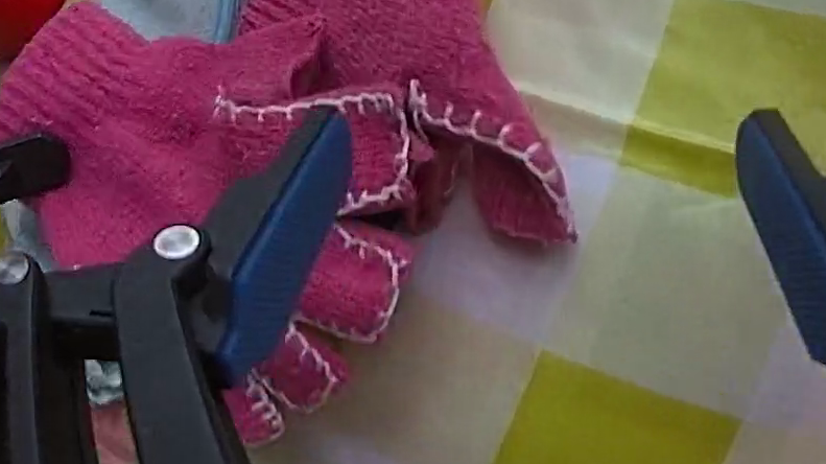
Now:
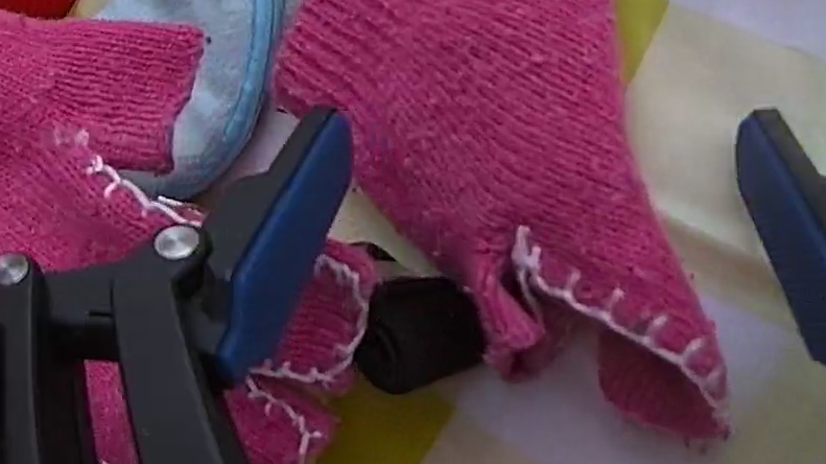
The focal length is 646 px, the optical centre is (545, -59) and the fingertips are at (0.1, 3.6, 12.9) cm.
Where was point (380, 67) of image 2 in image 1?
[316, 11]
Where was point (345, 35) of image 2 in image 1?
out of view
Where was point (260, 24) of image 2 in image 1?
[225, 1]
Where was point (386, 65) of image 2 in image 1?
[320, 8]
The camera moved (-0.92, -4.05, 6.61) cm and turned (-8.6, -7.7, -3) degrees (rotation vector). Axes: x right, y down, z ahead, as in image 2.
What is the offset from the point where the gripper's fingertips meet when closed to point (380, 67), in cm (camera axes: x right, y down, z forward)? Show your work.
Match in image 1: (316, 11)
Lens distortion: small
Without the rotation = (316, 11) rotated by (8.6, 7.7, 3) degrees = (410, -97)
Shift in y = -97 − 67 = -164 px
Pixels from centre = -97 − (-59) = -38 px
Depth = (focal length × move down − pixels from centre × move ahead) ÷ shift = (646 × (-4.05) − (-38) × 6.61) ÷ (-164) = (-2616.3 − (-251.18)) ÷ (-164) = -2365.12 ÷ (-164) = 14.4 cm
Right of the camera = (x − centre x) × depth ÷ focal length = (380 − 545) × 14.4 ÷ 646 = -3.7 cm
Down from the camera = (y − centre y) × depth ÷ focal length = (67 − (-59)) × 14.4 ÷ 646 = 2.8 cm
From the fingertips = (right, down, depth) − fingertips = (-3.7, 2.8, 14.4) − (0.1, 3.6, 12.9) = (-3.8, -0.8, 1.5) cm
Between the fingers? no
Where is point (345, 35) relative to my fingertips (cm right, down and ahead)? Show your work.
Match in image 1: out of view, so can't triangulate
Depth ≈ 14.7 cm
Right of the camera ≈ -4.8 cm
Down from the camera ≈ 2.2 cm
From the fingertips = (right, down, depth) − fingertips = (-4.8, 2.2, 14.7) − (0.1, 3.6, 12.9) = (-4.9, -1.4, 1.8) cm
Between the fingers? no
